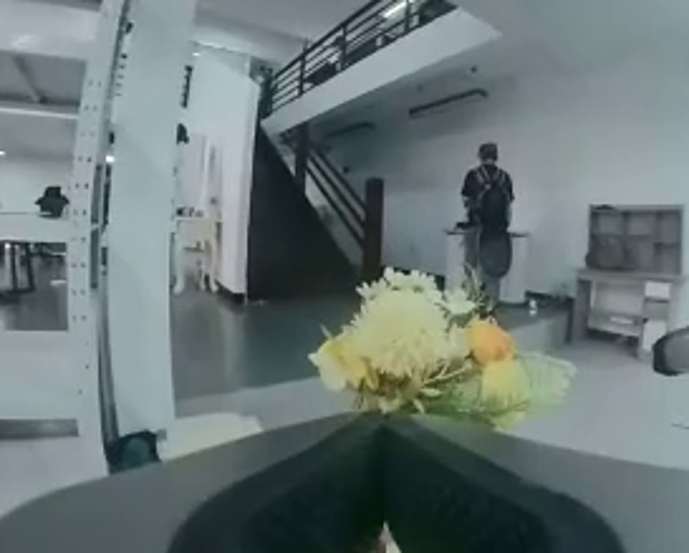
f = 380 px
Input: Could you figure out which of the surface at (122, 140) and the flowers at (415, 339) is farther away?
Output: When the surface at (122, 140) and the flowers at (415, 339) are compared by camera distance, the farther is the surface at (122, 140).
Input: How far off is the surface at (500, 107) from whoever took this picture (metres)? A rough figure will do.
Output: The camera is separated from the surface at (500, 107) by 3.9 m.
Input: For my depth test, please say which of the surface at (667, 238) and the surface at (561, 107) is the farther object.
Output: Of the surface at (667, 238) and the surface at (561, 107), the camera is farther from the surface at (561, 107).
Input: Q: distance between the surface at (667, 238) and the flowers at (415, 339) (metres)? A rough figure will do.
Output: The direct distance between the surface at (667, 238) and the flowers at (415, 339) works out to 3.6 m.
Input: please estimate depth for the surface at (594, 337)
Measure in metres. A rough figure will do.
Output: From the viewpoint of this photo, the surface at (594, 337) is 3.3 m away.
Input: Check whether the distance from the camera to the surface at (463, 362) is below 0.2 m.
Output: no
